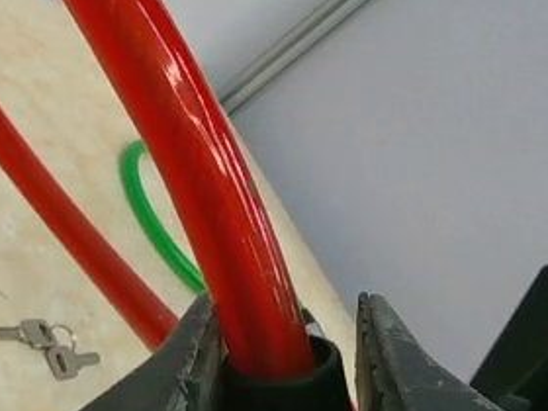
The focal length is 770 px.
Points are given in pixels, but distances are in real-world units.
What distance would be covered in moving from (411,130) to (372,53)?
0.114 m

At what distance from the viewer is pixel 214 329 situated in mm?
124

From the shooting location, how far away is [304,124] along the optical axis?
3.232ft

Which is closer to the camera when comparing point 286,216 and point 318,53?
point 286,216

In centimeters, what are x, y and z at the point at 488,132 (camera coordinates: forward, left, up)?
(87.7, -24.7, 8.5)

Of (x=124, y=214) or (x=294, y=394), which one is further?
(x=124, y=214)

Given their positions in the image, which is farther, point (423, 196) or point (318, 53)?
point (318, 53)

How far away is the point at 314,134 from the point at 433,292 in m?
0.253

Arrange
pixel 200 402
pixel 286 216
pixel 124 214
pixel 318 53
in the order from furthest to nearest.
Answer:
pixel 318 53 > pixel 286 216 > pixel 124 214 > pixel 200 402

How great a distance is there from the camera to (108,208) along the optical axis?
0.567 m

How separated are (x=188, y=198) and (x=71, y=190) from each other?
449mm

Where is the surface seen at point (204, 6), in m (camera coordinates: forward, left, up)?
(0.861, 0.078, 0.223)

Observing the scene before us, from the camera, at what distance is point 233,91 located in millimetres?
1018

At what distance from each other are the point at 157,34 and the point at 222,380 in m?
0.050

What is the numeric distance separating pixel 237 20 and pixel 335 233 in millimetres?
283

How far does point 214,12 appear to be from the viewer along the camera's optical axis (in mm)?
878

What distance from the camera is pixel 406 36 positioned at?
940mm

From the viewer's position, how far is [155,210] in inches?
24.71

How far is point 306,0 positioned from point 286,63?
0.087 metres

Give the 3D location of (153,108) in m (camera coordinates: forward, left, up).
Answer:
(0.099, 0.016, 0.013)

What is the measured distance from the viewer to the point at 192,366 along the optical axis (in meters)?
0.104

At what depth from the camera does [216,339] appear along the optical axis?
119mm

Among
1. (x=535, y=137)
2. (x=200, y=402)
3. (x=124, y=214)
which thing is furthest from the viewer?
(x=535, y=137)
